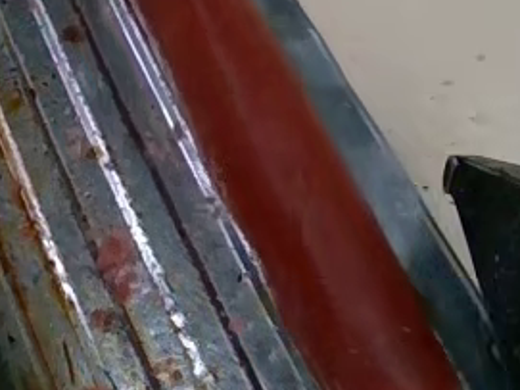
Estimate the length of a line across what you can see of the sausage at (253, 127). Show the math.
Actual span: about 1.8 cm
Edges: (201, 156), (308, 97)
Apparent span = sqrt((308 - 201)^2 + (156 - 97)^2) = 122 px
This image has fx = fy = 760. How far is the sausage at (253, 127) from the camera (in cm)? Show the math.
Distance = focal length * actual span / apparent span = 760 * 1.8 / 122 = 11.2 cm
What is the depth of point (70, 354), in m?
0.102
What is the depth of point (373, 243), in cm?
10.4
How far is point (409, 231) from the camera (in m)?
0.112
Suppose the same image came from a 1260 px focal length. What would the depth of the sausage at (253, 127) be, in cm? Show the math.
Distance = focal length * actual span / apparent span = 1260 * 1.8 / 122 = 18.6 cm
